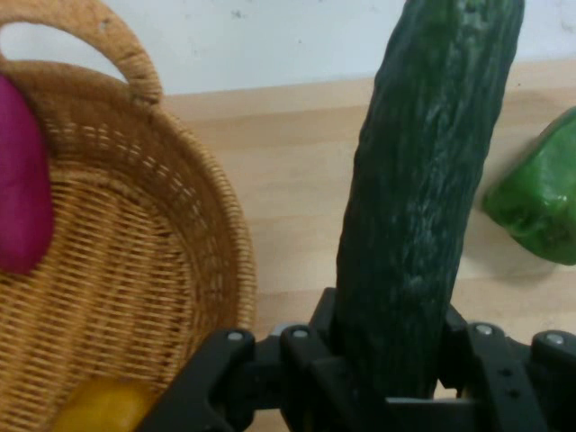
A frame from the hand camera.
Prompt: Where in the image do you see the basket, and how far from the camera (in inches)?
Response: (x=135, y=296), 13 inches

Prompt: If you measured straight from the pepper at (x=540, y=198) to the spot at (x=316, y=238) with a ruler, what would you get? No need to be exact.
Response: 5 inches

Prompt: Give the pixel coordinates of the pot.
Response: pot not found

Prompt: Who's farther from the camera here, the cucumber at (x=423, y=198) or the spot at (x=156, y=361)?
Response: the spot at (x=156, y=361)

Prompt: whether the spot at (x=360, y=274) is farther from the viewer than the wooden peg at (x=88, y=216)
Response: can't see any wooden peg

